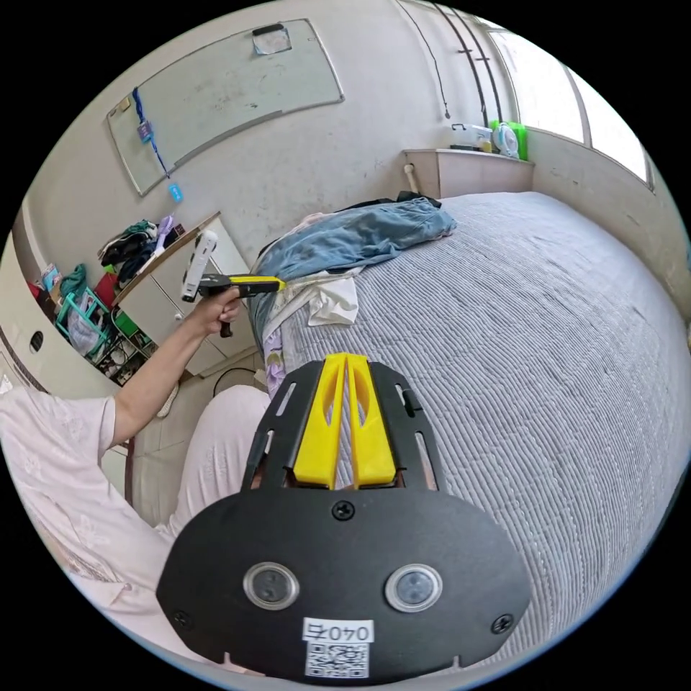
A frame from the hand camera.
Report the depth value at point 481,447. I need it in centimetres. Approx. 18.6 cm
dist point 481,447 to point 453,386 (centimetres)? Approx. 8.5 cm
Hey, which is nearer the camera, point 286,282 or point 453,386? Point 453,386
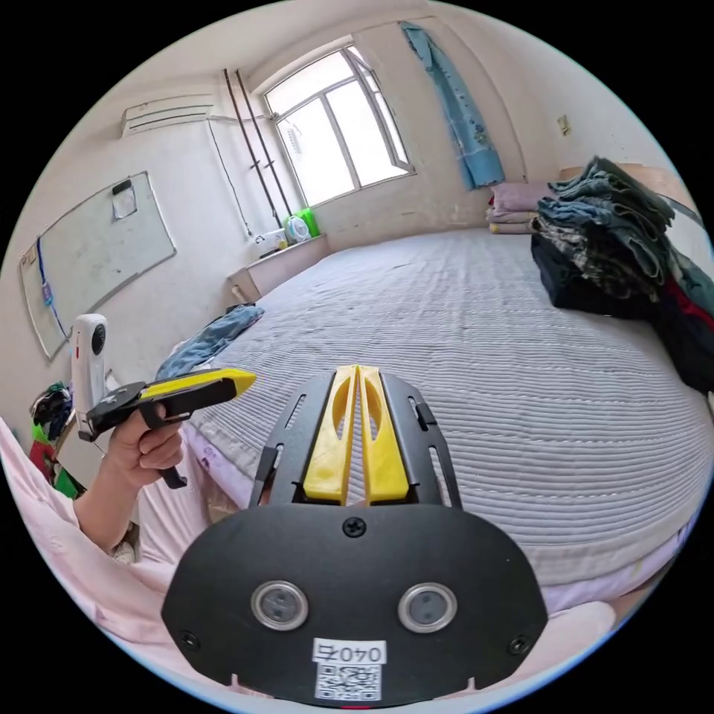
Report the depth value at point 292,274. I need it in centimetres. Approx. 186.8 cm
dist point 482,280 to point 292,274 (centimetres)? Approx. 173.9 cm
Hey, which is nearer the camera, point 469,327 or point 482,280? Point 469,327
